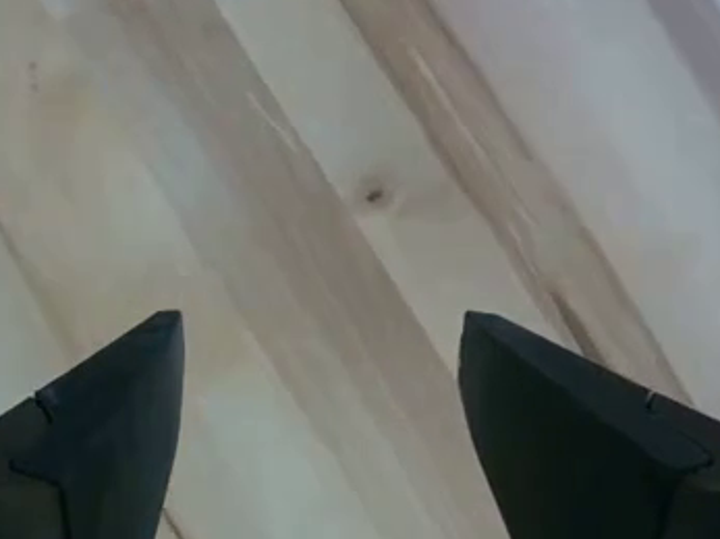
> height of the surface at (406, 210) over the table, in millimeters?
0 millimeters
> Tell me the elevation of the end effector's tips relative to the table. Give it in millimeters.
95 millimeters
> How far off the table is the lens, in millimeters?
204 millimeters
